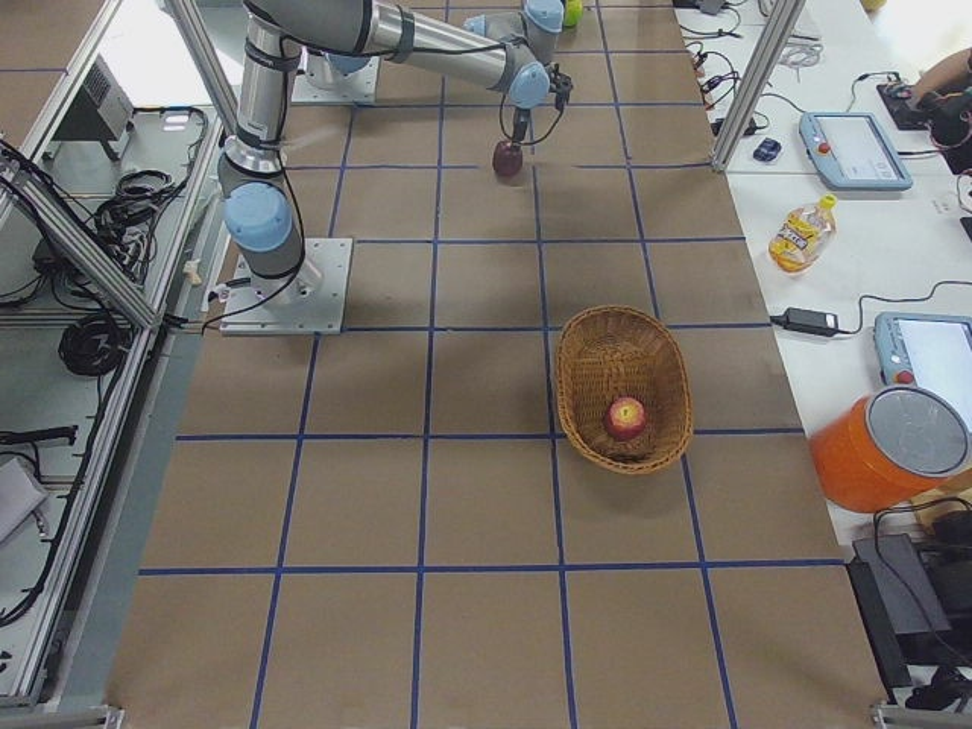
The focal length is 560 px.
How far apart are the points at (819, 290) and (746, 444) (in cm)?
51.3
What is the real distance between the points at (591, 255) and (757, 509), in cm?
62.3
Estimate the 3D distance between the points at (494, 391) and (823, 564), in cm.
64.2
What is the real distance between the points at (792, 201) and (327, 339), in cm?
122.1
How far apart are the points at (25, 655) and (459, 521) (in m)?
1.35
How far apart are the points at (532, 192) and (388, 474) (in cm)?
77.4
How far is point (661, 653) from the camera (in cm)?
88.1
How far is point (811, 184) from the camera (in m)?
1.49
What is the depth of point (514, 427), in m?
1.07
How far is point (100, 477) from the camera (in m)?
1.72
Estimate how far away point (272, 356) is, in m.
1.15
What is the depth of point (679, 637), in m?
0.89
